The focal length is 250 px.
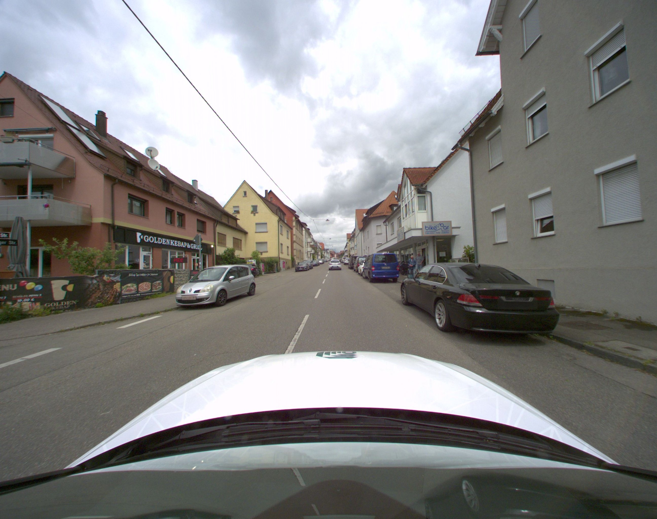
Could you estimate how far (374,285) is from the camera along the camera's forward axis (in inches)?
560

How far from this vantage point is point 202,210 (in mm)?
27256

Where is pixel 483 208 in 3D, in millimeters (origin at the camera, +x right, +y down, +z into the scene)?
(6404, -2065, 10446)

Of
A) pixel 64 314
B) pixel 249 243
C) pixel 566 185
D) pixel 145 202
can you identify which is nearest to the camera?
pixel 566 185

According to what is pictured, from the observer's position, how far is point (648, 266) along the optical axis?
5.02 m

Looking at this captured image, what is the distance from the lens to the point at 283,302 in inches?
354

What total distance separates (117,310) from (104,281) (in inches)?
64.6

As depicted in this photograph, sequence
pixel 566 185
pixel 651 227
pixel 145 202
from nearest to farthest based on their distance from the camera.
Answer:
pixel 651 227 → pixel 566 185 → pixel 145 202

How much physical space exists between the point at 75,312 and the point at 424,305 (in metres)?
11.7

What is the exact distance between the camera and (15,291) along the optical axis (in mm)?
7879

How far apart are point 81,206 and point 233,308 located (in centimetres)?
1310

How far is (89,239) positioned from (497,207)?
20749 mm

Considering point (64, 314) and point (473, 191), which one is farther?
point (473, 191)

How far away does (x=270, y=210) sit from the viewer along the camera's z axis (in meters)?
38.7

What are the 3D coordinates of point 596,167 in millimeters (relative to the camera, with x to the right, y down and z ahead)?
(6359, -2155, 5946)

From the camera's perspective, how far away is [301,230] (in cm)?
6308

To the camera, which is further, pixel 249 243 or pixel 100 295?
pixel 249 243

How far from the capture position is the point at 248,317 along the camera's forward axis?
259 inches

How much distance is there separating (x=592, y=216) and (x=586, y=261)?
43.9 inches

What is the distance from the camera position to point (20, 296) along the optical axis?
26.1 ft

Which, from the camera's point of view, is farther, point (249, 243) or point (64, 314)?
point (249, 243)

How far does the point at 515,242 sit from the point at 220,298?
10.9 metres

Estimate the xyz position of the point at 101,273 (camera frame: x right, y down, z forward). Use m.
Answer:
(-9.03, 0.57, 9.57)
